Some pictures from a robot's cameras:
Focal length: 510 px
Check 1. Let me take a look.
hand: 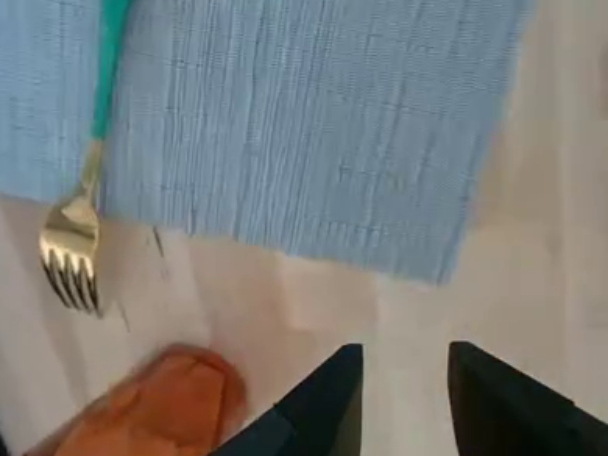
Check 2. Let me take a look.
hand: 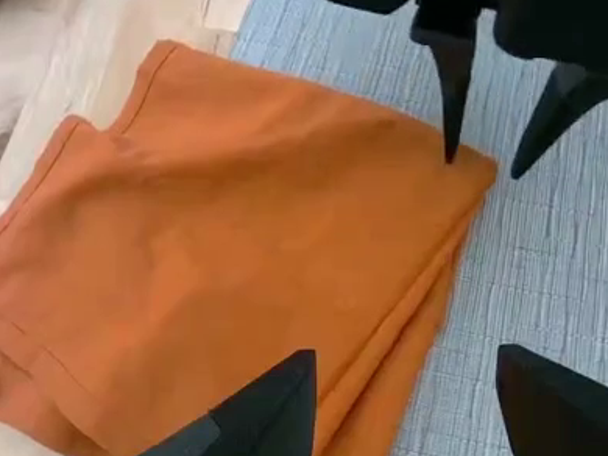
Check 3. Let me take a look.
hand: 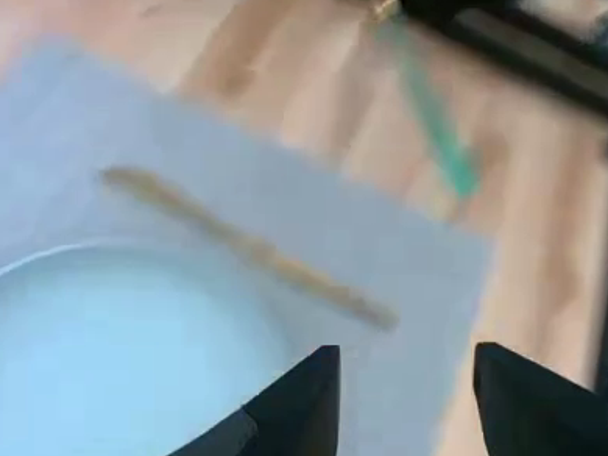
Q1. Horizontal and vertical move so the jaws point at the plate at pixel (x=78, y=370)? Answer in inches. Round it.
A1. Just 7 inches to the left and 3 inches down.

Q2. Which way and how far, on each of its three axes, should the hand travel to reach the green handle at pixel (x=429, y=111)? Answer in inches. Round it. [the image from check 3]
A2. Head 2 inches to the right, 2 inches up and 14 inches forward.

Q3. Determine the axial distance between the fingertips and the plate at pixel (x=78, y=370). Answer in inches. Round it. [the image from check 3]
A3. Roughly 6 inches ahead of the tips.

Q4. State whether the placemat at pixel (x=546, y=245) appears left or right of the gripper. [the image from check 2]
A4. Easy: right.

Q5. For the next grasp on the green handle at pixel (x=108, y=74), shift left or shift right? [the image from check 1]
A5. For the green handle at pixel (x=108, y=74), it's left.

